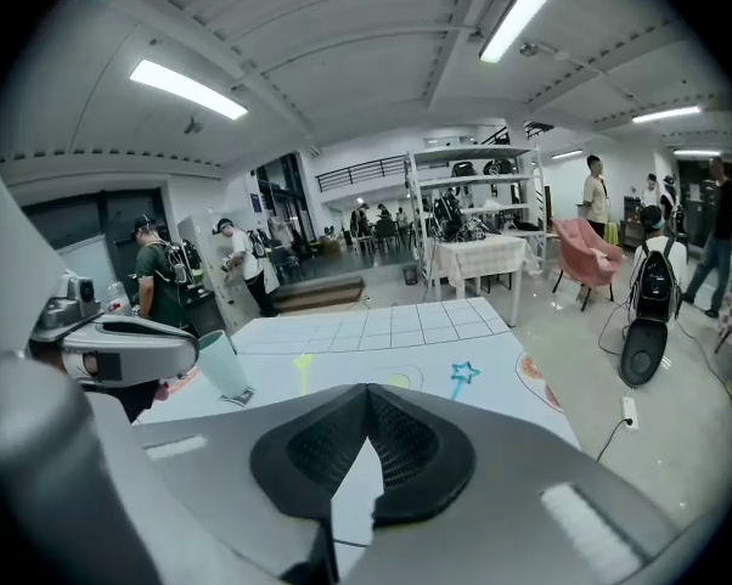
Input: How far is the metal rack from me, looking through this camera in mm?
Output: It's 2062 mm away.
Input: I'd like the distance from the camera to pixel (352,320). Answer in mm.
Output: 492 mm.
